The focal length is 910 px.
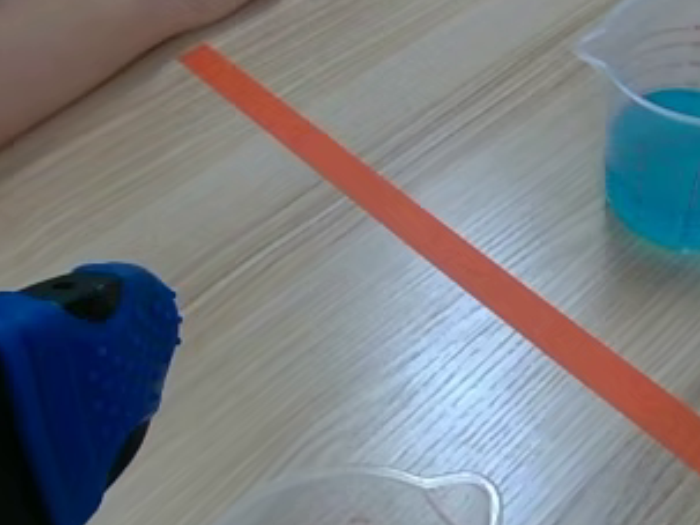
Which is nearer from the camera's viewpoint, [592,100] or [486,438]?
[486,438]

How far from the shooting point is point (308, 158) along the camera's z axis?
0.460 metres

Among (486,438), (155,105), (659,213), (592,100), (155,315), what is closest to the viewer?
(155,315)

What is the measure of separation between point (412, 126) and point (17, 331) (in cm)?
38.9

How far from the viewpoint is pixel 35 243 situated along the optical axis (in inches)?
17.59

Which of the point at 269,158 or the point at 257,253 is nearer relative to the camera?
the point at 257,253

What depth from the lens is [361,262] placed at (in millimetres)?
412

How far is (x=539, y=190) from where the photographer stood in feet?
1.394

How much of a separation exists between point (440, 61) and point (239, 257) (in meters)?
0.163

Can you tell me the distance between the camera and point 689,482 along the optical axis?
322mm

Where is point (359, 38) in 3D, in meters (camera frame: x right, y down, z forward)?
(0.006, -0.127, 0.518)

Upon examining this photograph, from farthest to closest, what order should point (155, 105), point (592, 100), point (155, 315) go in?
point (155, 105) → point (592, 100) → point (155, 315)

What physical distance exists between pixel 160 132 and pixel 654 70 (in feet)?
0.825

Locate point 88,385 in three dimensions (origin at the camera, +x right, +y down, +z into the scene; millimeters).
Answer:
(-27, 13, 99)

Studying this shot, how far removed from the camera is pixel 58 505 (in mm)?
96

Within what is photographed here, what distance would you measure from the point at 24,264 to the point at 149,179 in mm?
71

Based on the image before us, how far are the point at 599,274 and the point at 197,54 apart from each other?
267 mm

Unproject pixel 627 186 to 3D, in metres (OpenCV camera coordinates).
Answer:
(0.117, -0.032, 0.374)

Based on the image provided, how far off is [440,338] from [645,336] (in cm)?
8.5

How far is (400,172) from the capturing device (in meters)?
0.445

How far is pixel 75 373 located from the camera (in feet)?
0.319

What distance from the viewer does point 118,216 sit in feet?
1.480

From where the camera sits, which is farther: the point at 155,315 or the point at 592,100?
the point at 592,100
